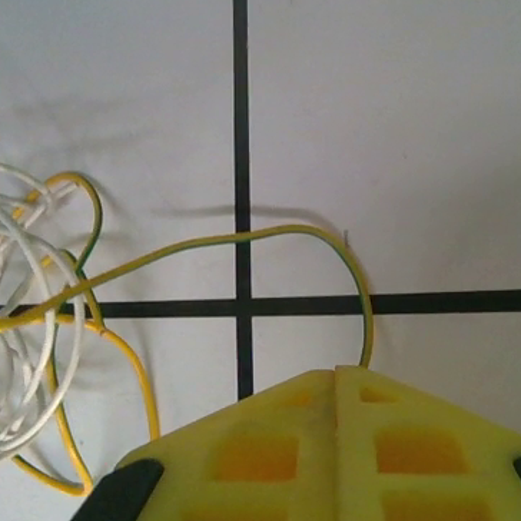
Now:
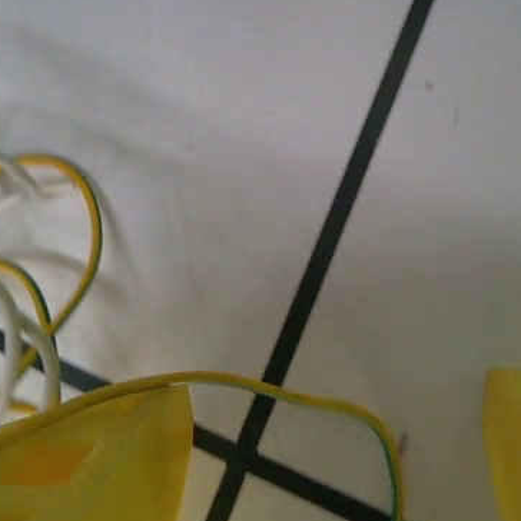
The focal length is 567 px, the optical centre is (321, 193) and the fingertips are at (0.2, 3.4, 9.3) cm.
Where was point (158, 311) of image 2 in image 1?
[154, 236]
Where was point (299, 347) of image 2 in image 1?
[251, 206]
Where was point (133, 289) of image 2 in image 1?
[134, 231]
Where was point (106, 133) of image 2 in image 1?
[85, 141]
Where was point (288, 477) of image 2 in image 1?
[281, 304]
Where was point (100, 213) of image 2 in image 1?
[98, 194]
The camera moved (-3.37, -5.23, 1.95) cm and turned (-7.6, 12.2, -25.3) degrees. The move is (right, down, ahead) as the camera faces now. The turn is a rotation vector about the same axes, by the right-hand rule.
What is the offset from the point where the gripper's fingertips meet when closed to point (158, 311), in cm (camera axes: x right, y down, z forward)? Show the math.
In image 1: (154, 236)
Lens distortion: small
Corrected for the turn = (154, 236) rotated by (7.6, -12.2, 25.3) degrees = (28, 52)
Disparity in y = 52 − 311 = -259 px
Pixels from centre = 52 − 193 = -141 px
Depth = (focal length × move down − pixels from centre × move ahead) ÷ disparity = (567 × (-5.23) − (-141) × 1.95) ÷ (-259) = (-2965.41 − (-274.95)) ÷ (-259) = -2690.46 ÷ (-259) = 10.4 cm
Right of the camera = (x − centre x) × depth ÷ focal length = (158 − 321) × 10.4 ÷ 567 = -3.0 cm
Down from the camera = (y − centre y) × depth ÷ focal length = (311 − 193) × 10.4 ÷ 567 = 2.2 cm
Offset = (right, down, depth) − fingertips = (-3.0, 2.2, 10.4) − (0.2, 3.4, 9.3) = (-3.2, -1.2, 1.1) cm
Is that point where the fingertips would close? no
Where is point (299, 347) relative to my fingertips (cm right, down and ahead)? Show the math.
In image 1: (251, 206)
Lens distortion: small
Corrected for the turn = (251, 206) rotated by (7.6, -12.2, 25.3) degrees = (144, 71)
Disparity in y = 71 − 347 = -276 px
Pixels from centre = 71 − 193 = -122 px
Depth = (focal length × move down − pixels from centre × move ahead) ÷ disparity = (567 × (-5.23) − (-122) × 1.95) ÷ (-276) = (-2965.41 − (-237.9)) ÷ (-276) = -2727.51 ÷ (-276) = 9.9 cm
Right of the camera = (x − centre x) × depth ÷ focal length = (299 − 321) × 9.9 ÷ 567 = -0.4 cm
Down from the camera = (y − centre y) × depth ÷ focal length = (347 − 193) × 9.9 ÷ 567 = 2.7 cm
Offset = (right, down, depth) − fingertips = (-0.4, 2.7, 9.9) − (0.2, 3.4, 9.3) = (-0.6, -0.7, 0.6) cm
Is that point where the fingertips would close? maybe
